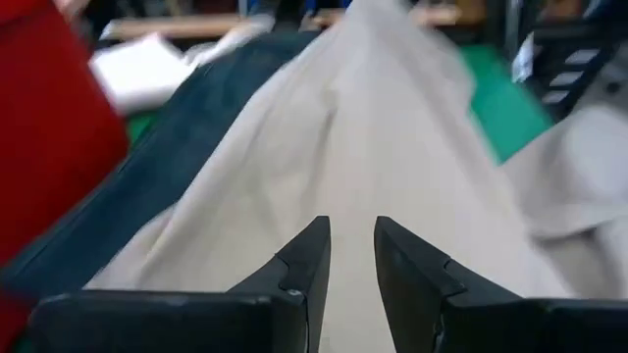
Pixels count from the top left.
> What depth does the camera see the spot at (238,84) at? (Unit: m)
0.310
> What's the depth of the spot at (392,307) in this frame? (Unit: m)
0.090
> So which is further, the spot at (275,287) or the spot at (44,210)?
spot at (44,210)
> Range to the spot at (106,34)? (Unit: m)
0.613
